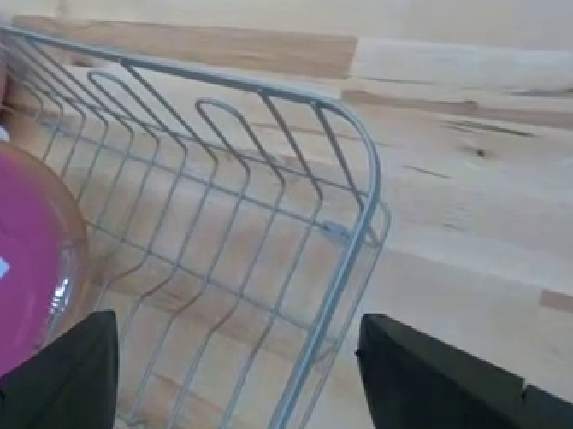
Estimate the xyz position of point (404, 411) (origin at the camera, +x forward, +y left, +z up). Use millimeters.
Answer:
(91, -18, -32)

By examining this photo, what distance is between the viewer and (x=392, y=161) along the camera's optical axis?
1.190 ft

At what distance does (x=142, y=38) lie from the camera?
1.500 feet

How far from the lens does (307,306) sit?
363 millimetres

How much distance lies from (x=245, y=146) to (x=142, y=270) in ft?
0.400

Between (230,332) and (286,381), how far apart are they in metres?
0.052

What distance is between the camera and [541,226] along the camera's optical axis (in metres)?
0.326

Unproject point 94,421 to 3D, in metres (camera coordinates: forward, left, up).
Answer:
(0.081, 0.030, -0.032)

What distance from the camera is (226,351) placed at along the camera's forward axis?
14.76 inches

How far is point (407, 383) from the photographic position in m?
0.090

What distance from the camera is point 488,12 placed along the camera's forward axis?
360mm

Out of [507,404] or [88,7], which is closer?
[507,404]

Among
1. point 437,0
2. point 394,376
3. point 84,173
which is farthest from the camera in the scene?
point 84,173

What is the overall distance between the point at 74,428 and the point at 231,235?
323 millimetres

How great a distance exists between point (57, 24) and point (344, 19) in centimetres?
27.5

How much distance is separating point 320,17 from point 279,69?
4.4 centimetres

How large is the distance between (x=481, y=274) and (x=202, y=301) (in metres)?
0.179

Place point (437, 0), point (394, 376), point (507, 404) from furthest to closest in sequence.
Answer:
1. point (437, 0)
2. point (394, 376)
3. point (507, 404)

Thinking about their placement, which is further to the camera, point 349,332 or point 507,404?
point 349,332

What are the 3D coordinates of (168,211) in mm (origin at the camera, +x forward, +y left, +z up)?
(416, 91, 3)

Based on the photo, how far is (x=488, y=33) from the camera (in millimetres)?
358

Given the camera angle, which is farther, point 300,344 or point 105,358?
point 300,344

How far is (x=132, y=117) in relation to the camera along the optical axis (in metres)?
0.423
